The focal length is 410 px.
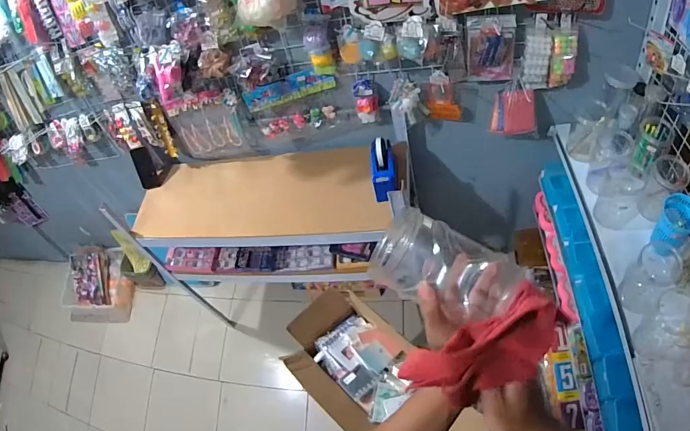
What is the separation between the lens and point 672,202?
0.669m

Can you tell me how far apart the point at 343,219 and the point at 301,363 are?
458mm

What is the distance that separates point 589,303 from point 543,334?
64.8cm

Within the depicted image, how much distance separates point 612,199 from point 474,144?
17.53 inches

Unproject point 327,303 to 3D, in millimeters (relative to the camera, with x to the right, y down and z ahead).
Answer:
(-51, 226, 1052)

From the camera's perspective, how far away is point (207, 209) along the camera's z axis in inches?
50.52

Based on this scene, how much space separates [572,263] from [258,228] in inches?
36.48

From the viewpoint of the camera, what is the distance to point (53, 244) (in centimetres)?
193.7

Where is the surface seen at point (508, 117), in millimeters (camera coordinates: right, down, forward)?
(422, -252, 990)

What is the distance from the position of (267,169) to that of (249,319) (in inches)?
32.96

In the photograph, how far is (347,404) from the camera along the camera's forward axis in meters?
0.928

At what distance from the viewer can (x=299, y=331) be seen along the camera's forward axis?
40.09 inches

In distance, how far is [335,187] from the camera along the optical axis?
47.90 inches

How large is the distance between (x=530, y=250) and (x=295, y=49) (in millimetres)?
1149

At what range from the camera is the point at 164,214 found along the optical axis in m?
1.279

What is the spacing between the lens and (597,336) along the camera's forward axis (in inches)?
31.55

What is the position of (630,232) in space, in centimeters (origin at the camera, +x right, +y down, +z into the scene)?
(65.6, 6.0, 79.5)

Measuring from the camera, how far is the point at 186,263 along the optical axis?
1.348 metres
